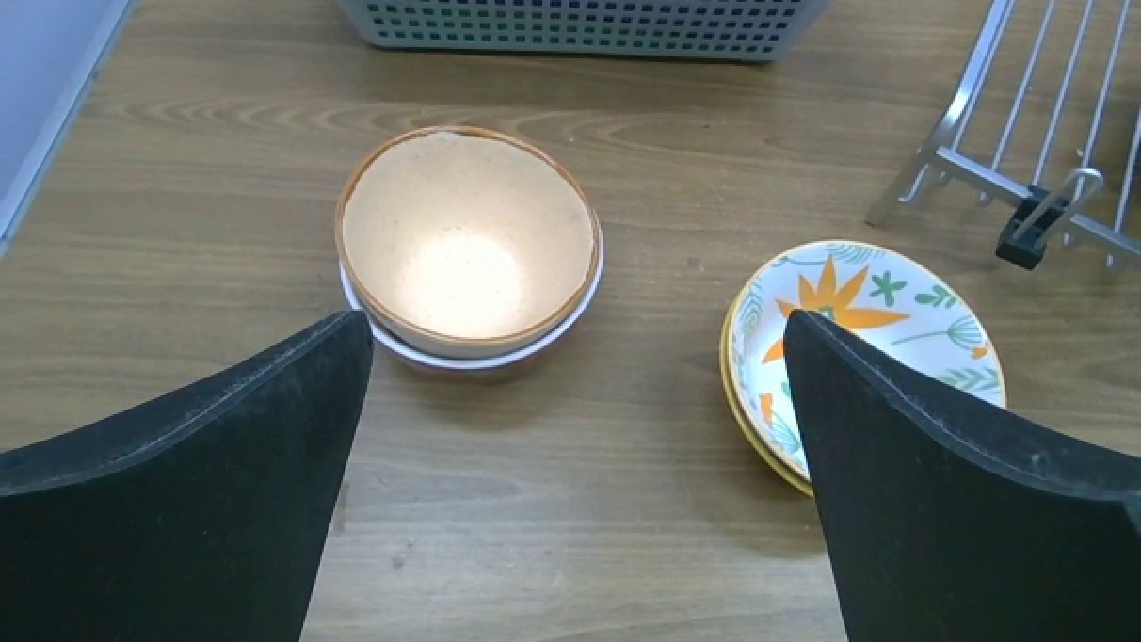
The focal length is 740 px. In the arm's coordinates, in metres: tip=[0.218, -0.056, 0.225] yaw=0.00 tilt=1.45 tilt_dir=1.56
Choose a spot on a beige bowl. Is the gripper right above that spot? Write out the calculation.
Beige bowl: pixel (466, 234)
Spot straight below the gripper: (548, 541)
Offset right in the picture: about -0.048 m
Offset up in the picture: about 0.138 m
Picture right, in the arm's axes = (cos(yaw), sin(yaw)) = (cos(0.00), sin(0.00)) = (1.000, 0.000)
Picture up, in the arm's axes = (-sin(yaw), cos(yaw)) = (0.000, 1.000)
Move = offset right * picture right + offset up * picture up = -0.048 * (1.000, 0.000) + 0.138 * (0.000, 1.000) = (-0.048, 0.138) m
New position = tip + move = (0.218, -0.056) + (-0.048, 0.138) = (0.170, 0.082) m
Distance to move = sqrt((-0.048)^2 + 0.138^2) = 0.146 m
Lined up (within 0.02 m)? 0.146 >= 0.02, so no
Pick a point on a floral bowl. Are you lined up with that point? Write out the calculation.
Floral bowl: pixel (859, 285)
Spot straight below the gripper: (548, 541)
Offset right in the picture: about 0.143 m
Offset up in the picture: about 0.109 m
Picture right, in the arm's axes = (cos(yaw), sin(yaw)) = (cos(0.00), sin(0.00)) = (1.000, 0.000)
Picture up, in the arm's axes = (-sin(yaw), cos(yaw)) = (0.000, 1.000)
Move = offset right * picture right + offset up * picture up = 0.143 * (1.000, 0.000) + 0.109 * (0.000, 1.000) = (0.143, 0.109) m
New position = tip + move = (0.218, -0.056) + (0.143, 0.109) = (0.361, 0.053) m
Distance to move = sqrt(0.143^2 + 0.109^2) = 0.180 m
Lined up (within 0.02 m)? 0.180 >= 0.02, so no
